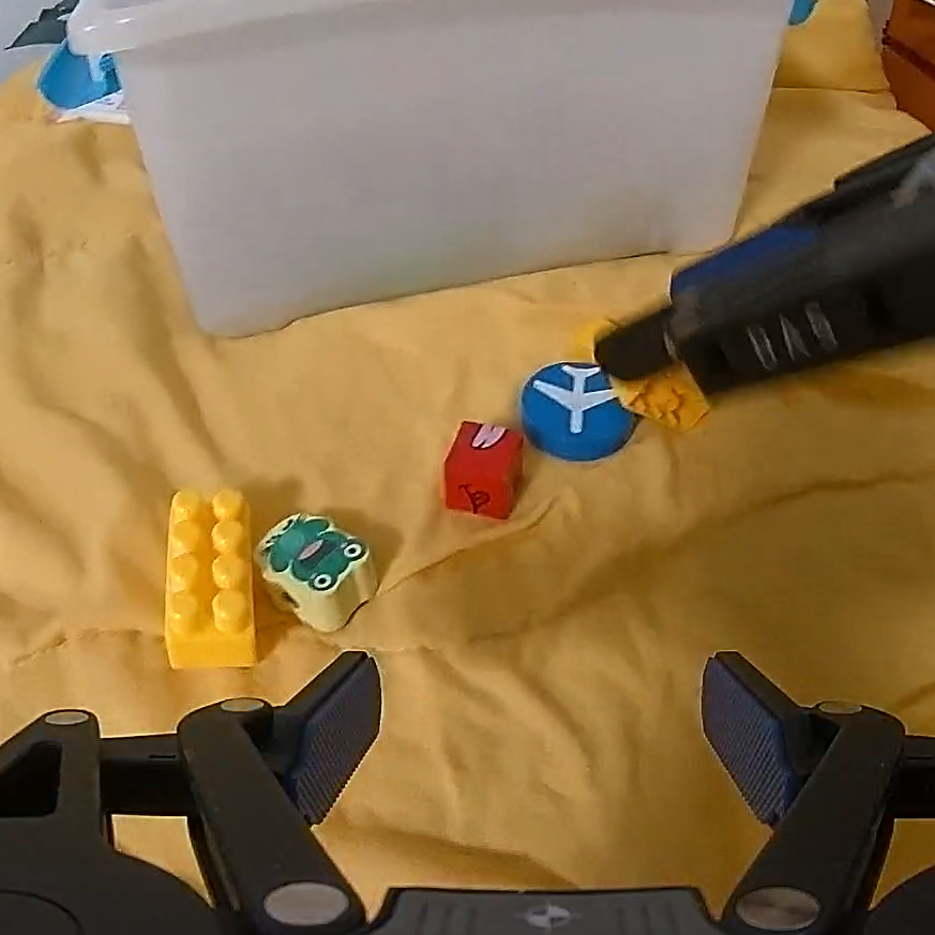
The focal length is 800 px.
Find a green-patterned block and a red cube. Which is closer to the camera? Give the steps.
Green-patterned block: at (317, 569), depth ≈ 20.5 cm
Red cube: at (482, 465), depth ≈ 22.8 cm
Compare the depths: 20.5 < 22.8
Answer: green-patterned block
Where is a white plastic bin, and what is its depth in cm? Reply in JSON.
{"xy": [433, 90], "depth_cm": 23.6}
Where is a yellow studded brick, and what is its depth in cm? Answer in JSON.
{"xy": [210, 572], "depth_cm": 19.8}
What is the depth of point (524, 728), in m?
0.19
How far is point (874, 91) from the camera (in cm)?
44.0
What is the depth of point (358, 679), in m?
0.12
